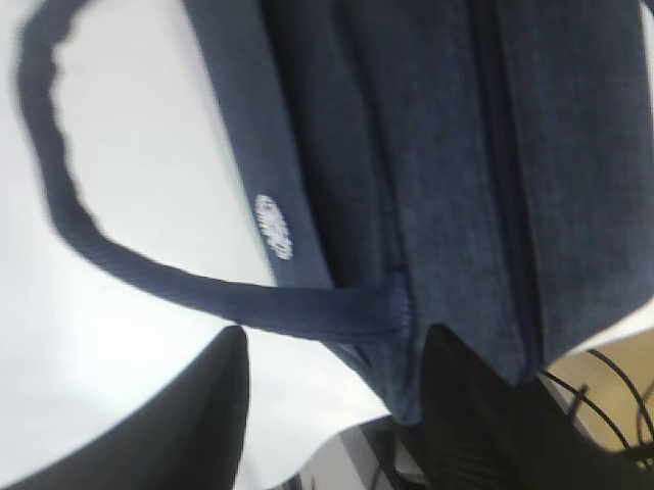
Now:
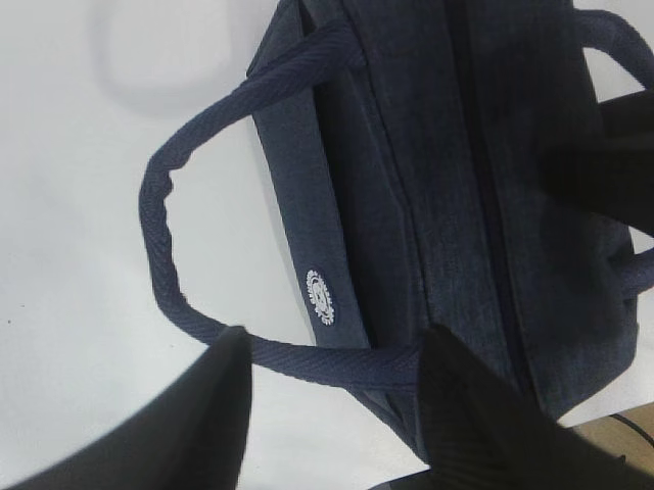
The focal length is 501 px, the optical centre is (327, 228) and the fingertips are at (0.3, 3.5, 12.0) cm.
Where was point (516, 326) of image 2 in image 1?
[530, 261]
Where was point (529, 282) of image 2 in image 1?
[556, 204]
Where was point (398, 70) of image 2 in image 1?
out of view
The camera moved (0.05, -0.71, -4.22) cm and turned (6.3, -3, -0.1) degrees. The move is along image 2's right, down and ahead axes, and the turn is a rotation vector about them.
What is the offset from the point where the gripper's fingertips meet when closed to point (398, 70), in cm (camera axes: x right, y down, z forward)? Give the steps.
In image 1: out of view, so can't triangulate
Depth by eye ~ 15.8 cm
Right of the camera = (x - centre x) * depth / focal length = (398 - 327) * 15.8 / 501 = 2.2 cm
Down from the camera = (y - centre y) * depth / focal length = (70 - 228) * 15.8 / 501 = -5.0 cm
From the fingertips = (right, down, depth) - fingertips = (2.2, -5.0, 15.8) - (0.3, 3.5, 12.0) = (1.9, -8.5, 3.8) cm
If I closed now, would that point be between the fingertips? no
